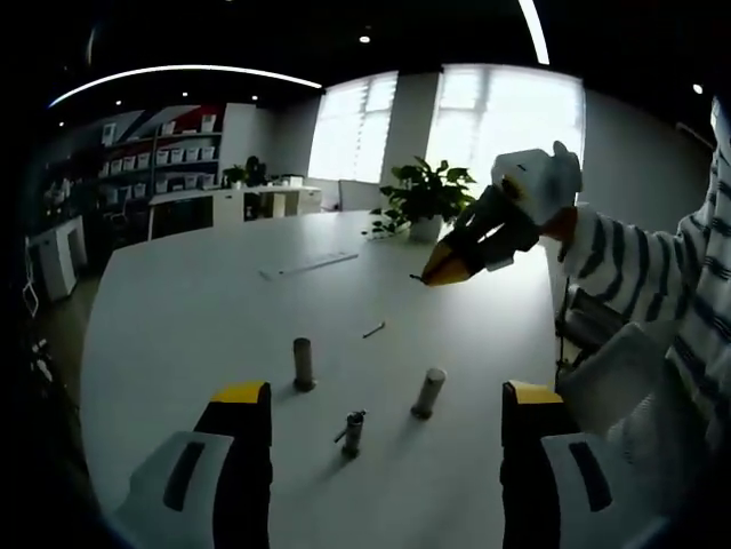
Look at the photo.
Let me know the depth of the potted plant seen at (425, 193).
Maybe 92.7 cm.
What's the as-the-crow-flies distance from the point at (509, 137) to the point at (231, 114)?
They're about 511.5 cm apart.
How far away from the viewer does the point at (432, 240) sit?
Around 102.3 cm.
